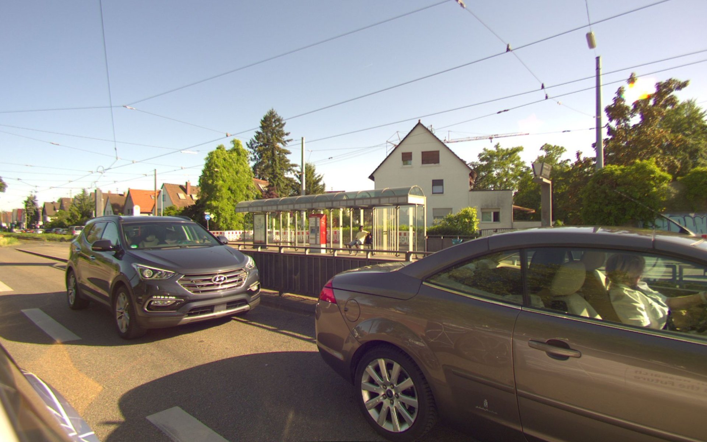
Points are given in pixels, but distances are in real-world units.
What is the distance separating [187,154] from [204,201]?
9.81 metres

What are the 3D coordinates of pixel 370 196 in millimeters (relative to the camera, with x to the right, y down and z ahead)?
(958, -956, 15683)

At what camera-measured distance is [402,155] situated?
3686 centimetres

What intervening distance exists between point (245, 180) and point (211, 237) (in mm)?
43432

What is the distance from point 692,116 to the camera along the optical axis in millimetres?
36841

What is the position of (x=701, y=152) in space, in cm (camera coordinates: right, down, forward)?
(3393, -628, 3523)

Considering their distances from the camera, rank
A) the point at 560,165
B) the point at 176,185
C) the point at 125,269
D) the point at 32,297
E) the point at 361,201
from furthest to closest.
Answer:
the point at 176,185 → the point at 560,165 → the point at 361,201 → the point at 32,297 → the point at 125,269

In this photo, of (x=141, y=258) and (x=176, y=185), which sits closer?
(x=141, y=258)

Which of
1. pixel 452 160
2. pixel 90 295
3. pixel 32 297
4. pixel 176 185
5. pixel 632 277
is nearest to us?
pixel 632 277

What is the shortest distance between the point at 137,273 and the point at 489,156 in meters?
55.7

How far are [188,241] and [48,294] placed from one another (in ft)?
13.4

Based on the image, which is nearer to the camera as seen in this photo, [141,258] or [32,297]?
[141,258]

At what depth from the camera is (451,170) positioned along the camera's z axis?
116 ft

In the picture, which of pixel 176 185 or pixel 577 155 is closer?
pixel 577 155

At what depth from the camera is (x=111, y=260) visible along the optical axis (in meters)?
5.29

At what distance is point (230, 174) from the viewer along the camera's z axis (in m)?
46.8

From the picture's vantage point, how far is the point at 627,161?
22.6 meters

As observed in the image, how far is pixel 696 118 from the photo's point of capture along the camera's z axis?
1447 inches

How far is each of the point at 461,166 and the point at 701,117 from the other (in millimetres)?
24755

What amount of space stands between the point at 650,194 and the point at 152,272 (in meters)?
22.4

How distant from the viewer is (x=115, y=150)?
17.9 meters

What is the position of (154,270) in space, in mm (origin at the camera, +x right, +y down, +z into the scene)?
(-2421, 619, 4589)

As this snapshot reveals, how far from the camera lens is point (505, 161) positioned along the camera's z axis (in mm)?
53491
